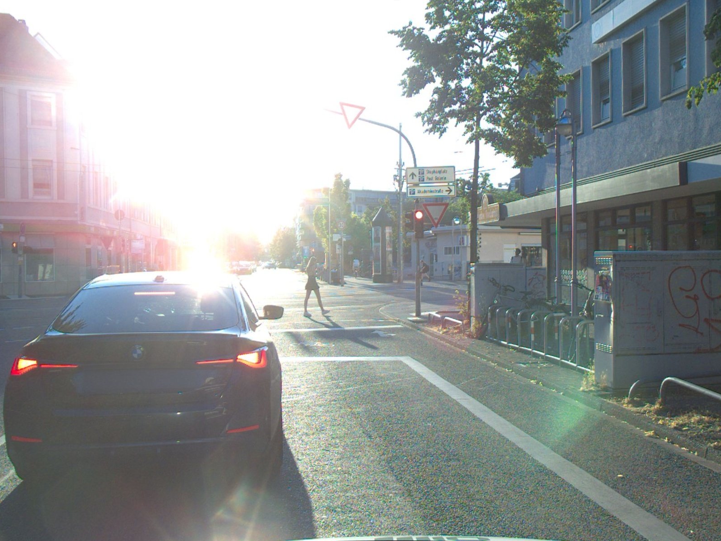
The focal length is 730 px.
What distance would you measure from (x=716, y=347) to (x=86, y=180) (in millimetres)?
38015

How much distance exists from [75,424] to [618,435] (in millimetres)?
4740

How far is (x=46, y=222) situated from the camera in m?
40.6

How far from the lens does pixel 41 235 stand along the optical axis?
132 feet

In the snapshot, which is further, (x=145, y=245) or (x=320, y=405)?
(x=145, y=245)

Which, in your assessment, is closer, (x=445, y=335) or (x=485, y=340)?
(x=485, y=340)

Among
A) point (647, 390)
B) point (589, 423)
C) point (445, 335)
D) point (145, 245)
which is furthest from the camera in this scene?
point (145, 245)

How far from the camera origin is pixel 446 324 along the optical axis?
58.0 ft

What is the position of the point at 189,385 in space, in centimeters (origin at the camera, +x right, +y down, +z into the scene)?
(-107, 69, 464)

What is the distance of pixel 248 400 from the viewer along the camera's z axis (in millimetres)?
4717

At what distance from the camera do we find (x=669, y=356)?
8777 mm

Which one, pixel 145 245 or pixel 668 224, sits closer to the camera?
pixel 668 224

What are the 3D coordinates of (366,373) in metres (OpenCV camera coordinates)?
(0.09, 1.43, 10.52)

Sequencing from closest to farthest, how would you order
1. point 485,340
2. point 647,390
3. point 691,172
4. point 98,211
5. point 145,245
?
point 647,390, point 691,172, point 485,340, point 98,211, point 145,245

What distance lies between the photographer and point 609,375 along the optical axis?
350 inches

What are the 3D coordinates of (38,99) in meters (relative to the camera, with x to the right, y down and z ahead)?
(-17.51, -8.86, 40.45)

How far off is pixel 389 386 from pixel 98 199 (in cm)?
4100

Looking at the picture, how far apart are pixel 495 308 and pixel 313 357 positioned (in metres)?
4.36

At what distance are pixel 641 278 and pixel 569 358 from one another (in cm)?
273

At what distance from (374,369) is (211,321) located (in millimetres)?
6244

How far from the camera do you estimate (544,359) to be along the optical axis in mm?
11513

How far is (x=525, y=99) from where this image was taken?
52.4 ft

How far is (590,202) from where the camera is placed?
17426mm
